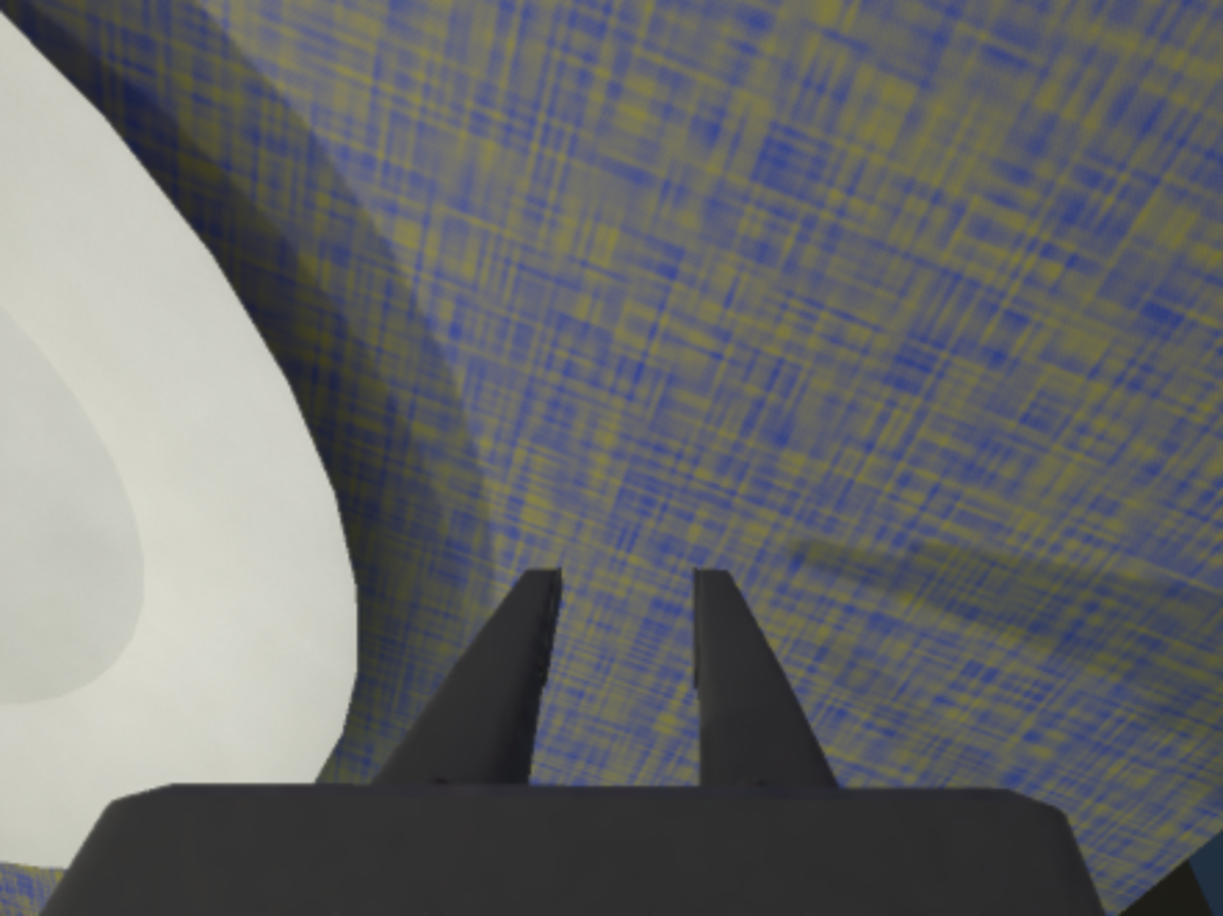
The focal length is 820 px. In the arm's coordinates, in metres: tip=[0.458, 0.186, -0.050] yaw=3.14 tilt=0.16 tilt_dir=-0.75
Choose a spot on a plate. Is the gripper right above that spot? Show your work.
Plate: pixel (20, 438)
Going straight down, the gripper lands at: (648, 505)
Gap right in the image: about -0.132 m
Gap up in the image: about 0.009 m
Image right, in the arm's axes = (cos(yaw), sin(yaw)) = (cos(3.14), sin(3.14)) = (-1.000, 0.002)
Image up, in the arm's axes = (-sin(yaw), cos(yaw)) = (-0.002, -1.000)
Move = gap right * image right + gap up * image up = -0.132 * (-1.000, 0.002) + 0.009 * (-0.002, -1.000) = (0.132, -0.009) m
New position = tip + move = (0.458, 0.186) + (0.132, -0.009) = (0.590, 0.177) m
Length of the move = sqrt(0.132^2 + (-0.009)^2) = 0.132 m
Lined up (within 0.02 m)? 0.132 >= 0.02, so no
